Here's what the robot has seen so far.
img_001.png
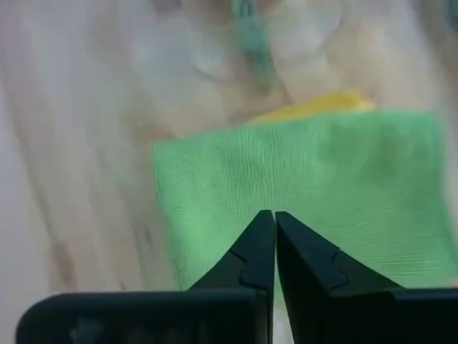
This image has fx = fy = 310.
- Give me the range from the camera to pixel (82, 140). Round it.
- 0.26 m
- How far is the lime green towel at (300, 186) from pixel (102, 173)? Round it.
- 0.17 m
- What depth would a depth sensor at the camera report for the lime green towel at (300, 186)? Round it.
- 0.17 m
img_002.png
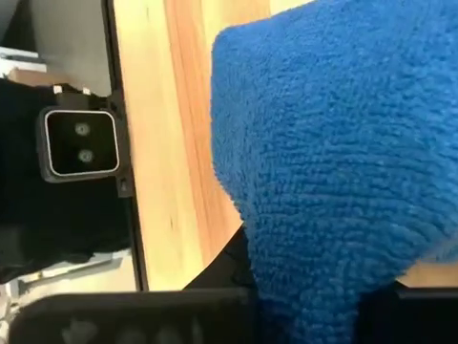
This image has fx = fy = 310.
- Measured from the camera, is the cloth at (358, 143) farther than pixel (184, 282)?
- No
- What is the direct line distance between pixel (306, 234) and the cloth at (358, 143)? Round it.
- 0.02 m
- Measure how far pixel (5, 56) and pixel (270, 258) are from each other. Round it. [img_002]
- 3.47 m
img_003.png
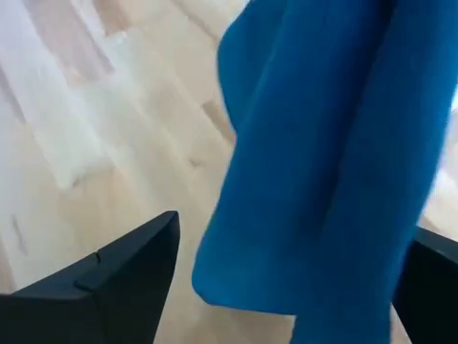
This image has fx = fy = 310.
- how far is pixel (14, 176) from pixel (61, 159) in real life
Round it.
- 0.04 m
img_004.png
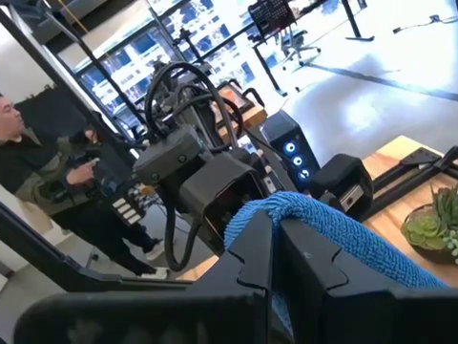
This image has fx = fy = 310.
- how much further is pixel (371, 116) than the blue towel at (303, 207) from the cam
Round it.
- 2.51 m
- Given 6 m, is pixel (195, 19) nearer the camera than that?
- Yes
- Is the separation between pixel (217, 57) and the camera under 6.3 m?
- Yes
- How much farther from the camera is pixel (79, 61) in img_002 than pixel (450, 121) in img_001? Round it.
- 2.12 m
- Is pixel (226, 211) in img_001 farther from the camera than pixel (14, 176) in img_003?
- No
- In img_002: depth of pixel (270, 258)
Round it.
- 0.06 m
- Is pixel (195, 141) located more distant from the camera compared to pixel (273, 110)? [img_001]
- No
